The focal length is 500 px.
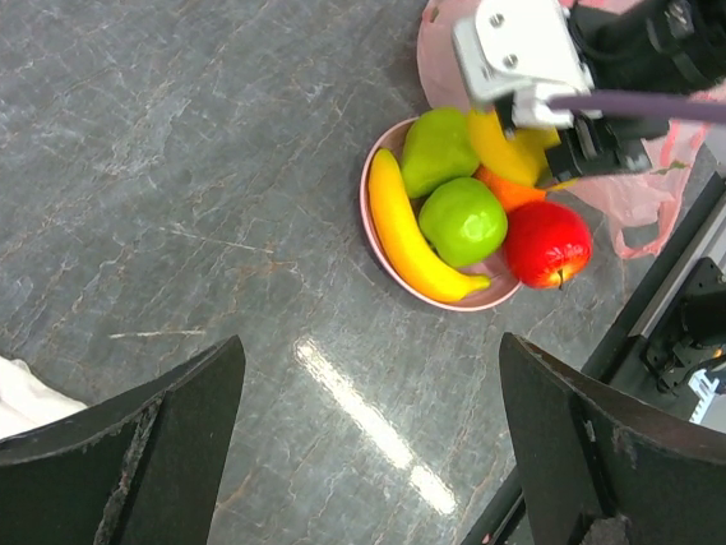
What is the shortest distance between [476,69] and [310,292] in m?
0.26

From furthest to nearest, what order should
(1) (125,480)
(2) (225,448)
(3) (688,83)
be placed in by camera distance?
(3) (688,83) > (2) (225,448) > (1) (125,480)

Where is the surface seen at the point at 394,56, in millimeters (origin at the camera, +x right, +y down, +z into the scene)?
(35, -232, 542)

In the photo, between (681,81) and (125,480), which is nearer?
(125,480)

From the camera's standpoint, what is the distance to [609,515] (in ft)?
0.26

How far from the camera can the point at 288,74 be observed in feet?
1.60

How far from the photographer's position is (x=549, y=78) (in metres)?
0.22

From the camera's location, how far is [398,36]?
551mm

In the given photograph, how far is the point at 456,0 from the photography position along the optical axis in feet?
1.53

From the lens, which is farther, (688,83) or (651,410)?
(688,83)

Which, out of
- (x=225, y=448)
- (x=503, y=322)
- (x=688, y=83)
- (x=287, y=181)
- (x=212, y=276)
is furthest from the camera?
(x=503, y=322)

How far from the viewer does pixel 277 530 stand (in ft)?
1.27

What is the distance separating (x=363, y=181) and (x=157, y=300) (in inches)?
7.92

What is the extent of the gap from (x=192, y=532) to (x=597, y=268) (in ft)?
1.87

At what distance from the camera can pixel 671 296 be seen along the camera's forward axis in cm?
61.0

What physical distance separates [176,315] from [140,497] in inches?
13.11

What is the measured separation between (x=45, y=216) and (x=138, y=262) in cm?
7.3

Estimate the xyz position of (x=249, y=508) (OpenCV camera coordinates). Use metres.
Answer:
(-0.088, 0.183, 0.383)

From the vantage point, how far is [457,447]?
1.507 ft

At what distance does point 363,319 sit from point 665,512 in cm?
39.5

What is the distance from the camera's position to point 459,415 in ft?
1.54

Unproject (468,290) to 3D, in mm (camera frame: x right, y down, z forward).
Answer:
(99, 17, 465)

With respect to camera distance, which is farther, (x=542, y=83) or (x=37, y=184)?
(x=37, y=184)
